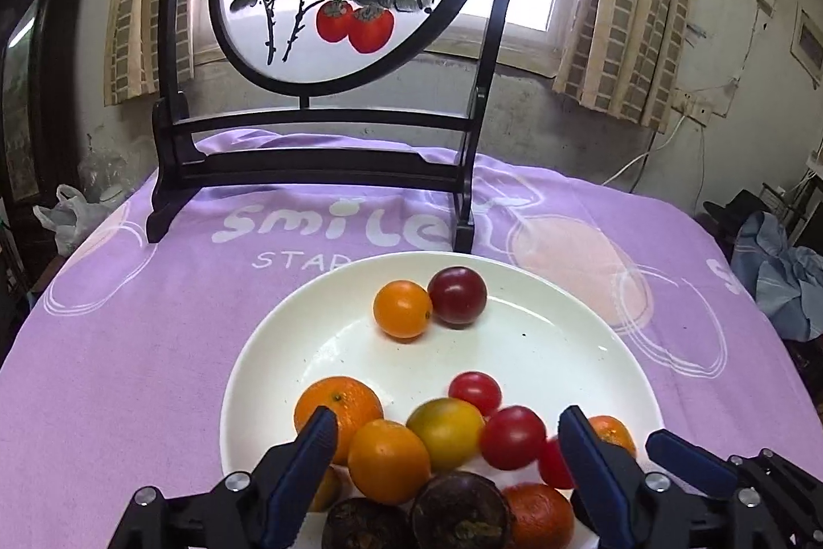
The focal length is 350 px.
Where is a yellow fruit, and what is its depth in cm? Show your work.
Pixel: (447, 423)
Edges: (432, 400), (467, 460)
Apparent span = sqrt((467 - 432)^2 + (460 - 400)^2) = 69 px
Physical span ≈ 3.4 cm
Depth = focal length * physical span / apparent span = 350 * 3.4 / 69 = 17.2 cm
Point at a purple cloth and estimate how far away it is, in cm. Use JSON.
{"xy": [172, 318], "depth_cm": 21.2}
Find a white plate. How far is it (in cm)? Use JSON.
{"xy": [552, 354], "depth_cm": 25.1}
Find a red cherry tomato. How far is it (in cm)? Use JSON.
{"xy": [514, 436], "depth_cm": 15.4}
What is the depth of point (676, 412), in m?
0.232
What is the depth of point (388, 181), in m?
0.344
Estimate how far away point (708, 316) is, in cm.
31.5
